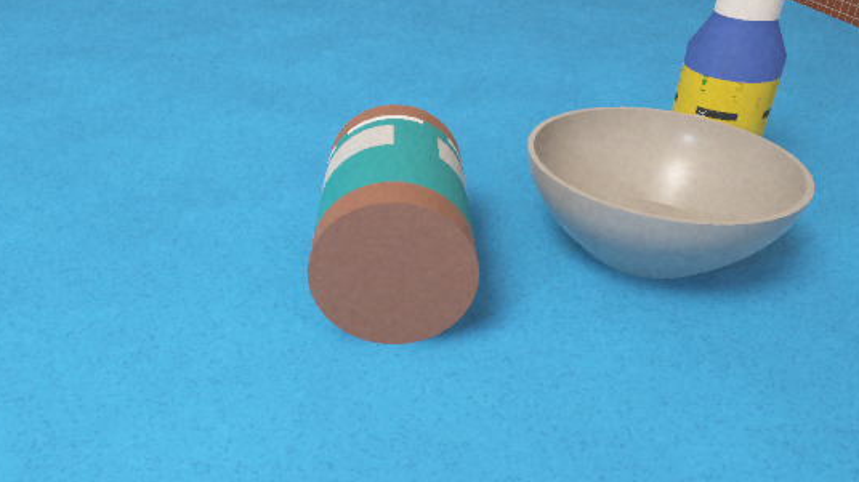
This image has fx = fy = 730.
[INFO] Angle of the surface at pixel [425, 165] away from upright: 68 deg
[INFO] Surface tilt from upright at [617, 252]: 38 deg
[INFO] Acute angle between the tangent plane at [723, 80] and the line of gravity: 1 deg
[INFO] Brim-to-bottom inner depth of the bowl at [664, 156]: 4 cm
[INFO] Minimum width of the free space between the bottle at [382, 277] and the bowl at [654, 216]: 3 cm
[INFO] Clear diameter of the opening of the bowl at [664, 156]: 11 cm
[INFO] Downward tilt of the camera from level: 31 deg
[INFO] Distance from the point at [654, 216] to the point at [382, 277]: 10 cm
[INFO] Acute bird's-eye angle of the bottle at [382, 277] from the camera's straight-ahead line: 4 deg
